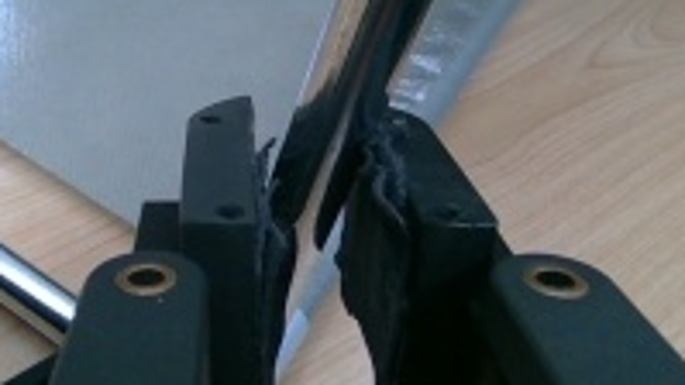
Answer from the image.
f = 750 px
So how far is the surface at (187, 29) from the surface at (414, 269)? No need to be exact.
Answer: 168 mm
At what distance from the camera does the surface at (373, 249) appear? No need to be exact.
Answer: 91 mm
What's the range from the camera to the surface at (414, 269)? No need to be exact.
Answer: 80 mm
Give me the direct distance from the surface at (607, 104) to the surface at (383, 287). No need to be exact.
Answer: 197 mm
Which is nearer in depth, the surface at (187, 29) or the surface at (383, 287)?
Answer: the surface at (383, 287)
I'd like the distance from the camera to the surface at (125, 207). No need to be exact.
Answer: 174 mm
